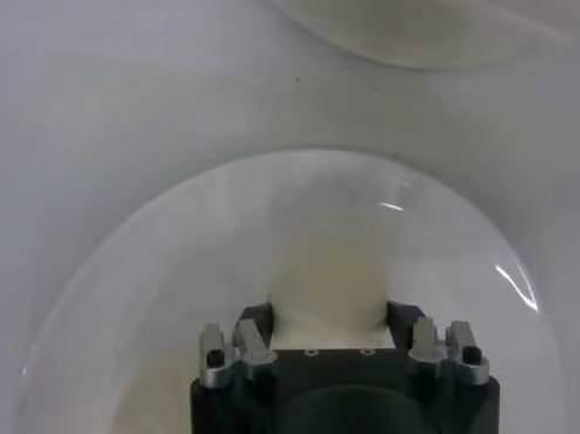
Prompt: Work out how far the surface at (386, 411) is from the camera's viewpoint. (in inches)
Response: Around 4.9 in.

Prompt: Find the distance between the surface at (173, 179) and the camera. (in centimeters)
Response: It's roughly 23.2 cm from the lens.

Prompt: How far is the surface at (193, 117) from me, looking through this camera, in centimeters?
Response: It's about 23.5 cm away.

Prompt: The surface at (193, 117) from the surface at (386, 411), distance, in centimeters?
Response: Somewhere around 18.8 cm.

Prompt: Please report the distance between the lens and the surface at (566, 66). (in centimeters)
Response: It's about 26.8 cm away.

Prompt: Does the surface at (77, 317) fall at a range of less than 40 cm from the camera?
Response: Yep

